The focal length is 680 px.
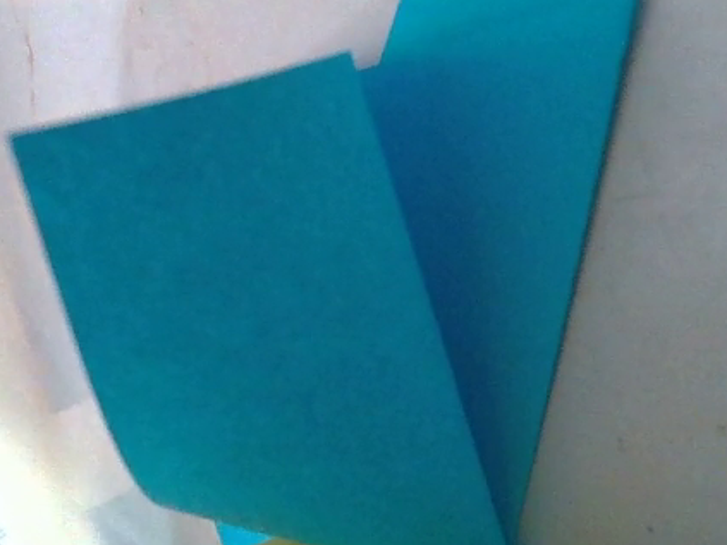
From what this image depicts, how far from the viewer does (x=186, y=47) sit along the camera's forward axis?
82 millimetres

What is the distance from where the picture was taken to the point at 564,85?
0.05 metres

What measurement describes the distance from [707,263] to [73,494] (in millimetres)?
210

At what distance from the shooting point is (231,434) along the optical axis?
0.205 ft

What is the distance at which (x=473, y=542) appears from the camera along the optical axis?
2.57 inches

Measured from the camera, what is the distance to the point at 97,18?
0.316ft

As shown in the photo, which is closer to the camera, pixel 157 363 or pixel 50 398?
pixel 157 363

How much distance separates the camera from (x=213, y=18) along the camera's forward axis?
7.7 centimetres

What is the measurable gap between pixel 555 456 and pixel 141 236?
0.134ft

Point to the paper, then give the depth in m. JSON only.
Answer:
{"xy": [258, 303], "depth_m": 0.058}

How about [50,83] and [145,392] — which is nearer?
[145,392]

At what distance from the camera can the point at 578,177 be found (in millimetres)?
50

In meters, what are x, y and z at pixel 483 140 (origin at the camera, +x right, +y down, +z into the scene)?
(0.009, -0.010, 0.054)

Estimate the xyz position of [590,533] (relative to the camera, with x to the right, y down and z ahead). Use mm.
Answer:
(20, 23, 60)

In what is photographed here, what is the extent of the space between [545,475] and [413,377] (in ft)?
0.05

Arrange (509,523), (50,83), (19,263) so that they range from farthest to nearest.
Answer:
1. (19,263)
2. (50,83)
3. (509,523)

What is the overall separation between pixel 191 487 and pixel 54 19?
0.08 metres

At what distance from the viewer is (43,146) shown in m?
0.05
